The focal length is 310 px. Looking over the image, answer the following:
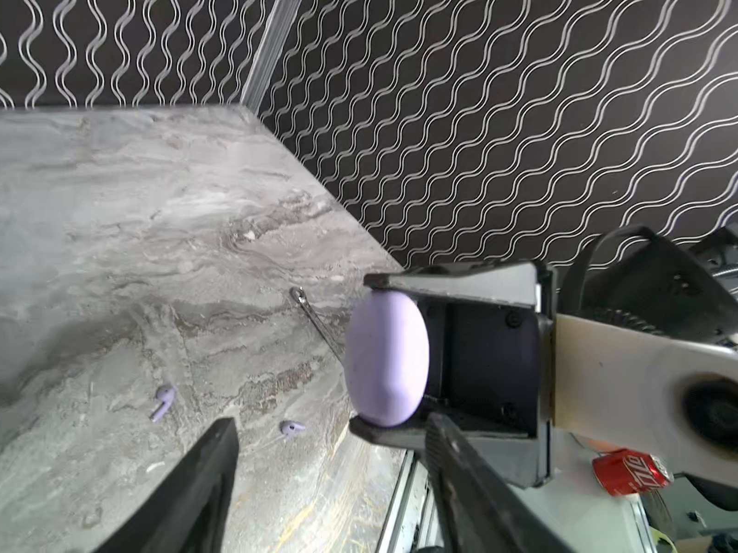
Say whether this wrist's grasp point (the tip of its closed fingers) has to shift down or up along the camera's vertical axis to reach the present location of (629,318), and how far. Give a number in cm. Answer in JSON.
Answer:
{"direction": "up", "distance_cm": 2.4}

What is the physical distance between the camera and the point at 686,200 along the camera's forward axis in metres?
0.558

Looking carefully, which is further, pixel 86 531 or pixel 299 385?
pixel 299 385

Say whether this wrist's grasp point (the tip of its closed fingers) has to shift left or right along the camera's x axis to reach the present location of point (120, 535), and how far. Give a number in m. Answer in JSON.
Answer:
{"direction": "left", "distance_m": 0.031}

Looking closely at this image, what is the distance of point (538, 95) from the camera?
570 mm

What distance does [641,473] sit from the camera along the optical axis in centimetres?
70.0

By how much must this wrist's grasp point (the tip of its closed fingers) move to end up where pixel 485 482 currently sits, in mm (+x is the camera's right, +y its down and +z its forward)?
(37, -4, -23)

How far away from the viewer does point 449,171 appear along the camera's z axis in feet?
2.224

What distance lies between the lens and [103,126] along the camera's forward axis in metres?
0.444

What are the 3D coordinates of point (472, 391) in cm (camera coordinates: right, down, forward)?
(5.3, 5.6, 17.5)

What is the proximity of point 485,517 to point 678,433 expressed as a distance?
9.5 centimetres

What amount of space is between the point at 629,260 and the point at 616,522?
2.492 feet

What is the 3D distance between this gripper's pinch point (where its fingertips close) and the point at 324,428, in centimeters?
35.2

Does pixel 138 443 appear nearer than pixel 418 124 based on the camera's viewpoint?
Yes

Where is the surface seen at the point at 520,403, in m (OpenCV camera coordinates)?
(0.069, 0.055, 0.156)

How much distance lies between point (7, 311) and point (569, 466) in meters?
0.947

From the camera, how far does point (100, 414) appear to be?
0.901ft

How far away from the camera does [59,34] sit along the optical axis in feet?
1.241

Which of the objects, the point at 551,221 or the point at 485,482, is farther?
the point at 551,221

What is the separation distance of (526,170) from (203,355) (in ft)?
2.073

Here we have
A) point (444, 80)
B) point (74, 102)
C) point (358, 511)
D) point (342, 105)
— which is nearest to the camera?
point (358, 511)

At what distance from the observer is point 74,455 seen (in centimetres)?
25.0

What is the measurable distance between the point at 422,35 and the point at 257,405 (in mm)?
678

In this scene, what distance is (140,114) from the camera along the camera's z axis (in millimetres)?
508

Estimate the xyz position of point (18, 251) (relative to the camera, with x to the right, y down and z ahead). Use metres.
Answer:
(-0.380, -0.024, 0.293)

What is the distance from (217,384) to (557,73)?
69.3 cm

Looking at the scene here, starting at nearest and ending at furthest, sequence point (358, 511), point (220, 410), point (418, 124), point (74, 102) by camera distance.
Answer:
point (220, 410) < point (358, 511) < point (74, 102) < point (418, 124)
